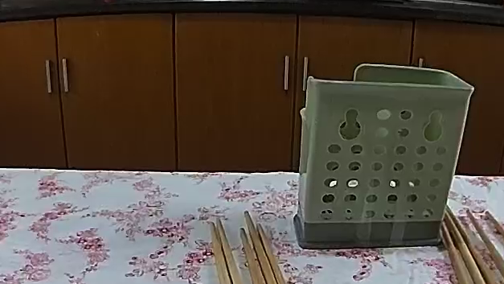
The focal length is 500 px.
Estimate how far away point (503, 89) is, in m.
1.542
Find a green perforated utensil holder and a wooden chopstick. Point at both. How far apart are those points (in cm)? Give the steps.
Green perforated utensil holder: pixel (383, 134), depth ≈ 36.9 cm
Wooden chopstick: pixel (227, 276), depth ≈ 36.2 cm
Offset in the image plane ≈ 15.9 cm
Depth offset = 36.9 - 36.2 = 0.7 cm
Distance = √(offset in the image plane² + depth offset²) = √(15.9² + 0.7²) = 15.9 cm
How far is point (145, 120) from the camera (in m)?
1.575
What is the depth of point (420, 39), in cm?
148.6
